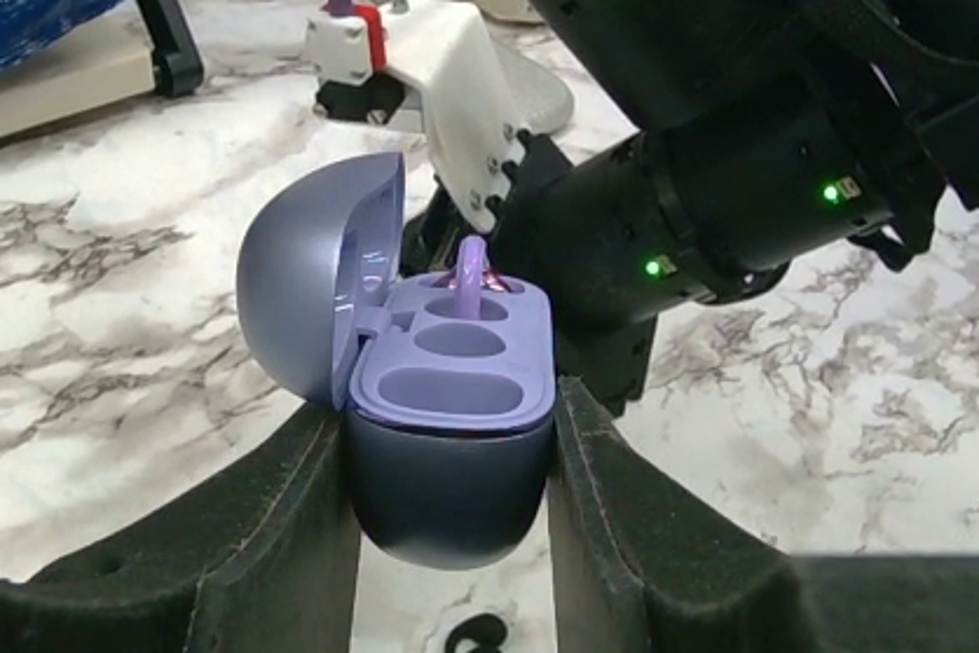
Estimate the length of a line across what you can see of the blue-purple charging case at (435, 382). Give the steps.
Physical span: about 5.7 cm
Edge pixels: (304, 176), (528, 528)
Apparent span = sqrt((528 - 304)^2 + (528 - 176)^2) = 417 px
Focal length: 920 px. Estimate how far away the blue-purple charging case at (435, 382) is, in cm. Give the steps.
Distance from the camera = focal length * physical span / apparent span = 920 * 5.7 / 417 = 12.6 cm
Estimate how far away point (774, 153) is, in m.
0.25
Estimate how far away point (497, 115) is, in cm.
30.7
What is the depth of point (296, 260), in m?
0.11
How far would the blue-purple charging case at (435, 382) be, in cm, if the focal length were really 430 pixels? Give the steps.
Distance from the camera = focal length * physical span / apparent span = 430 * 5.7 / 417 = 5.9 cm
